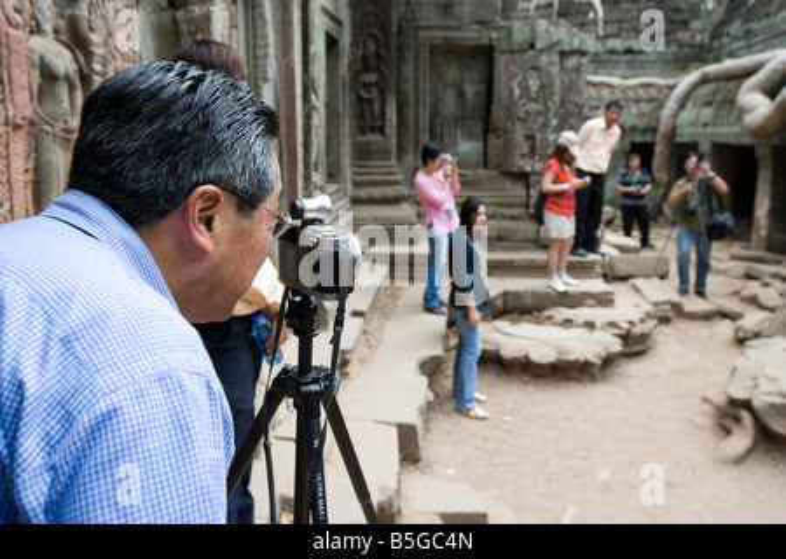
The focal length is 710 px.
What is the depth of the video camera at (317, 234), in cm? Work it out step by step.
Edges: (323, 193), (323, 297)
Real span ~ 23.5 cm
Apparent span = 297 - 193 = 104 px
Depth = focal length * real span / apparent span = 710 * 23.5 / 104 = 160.4 cm
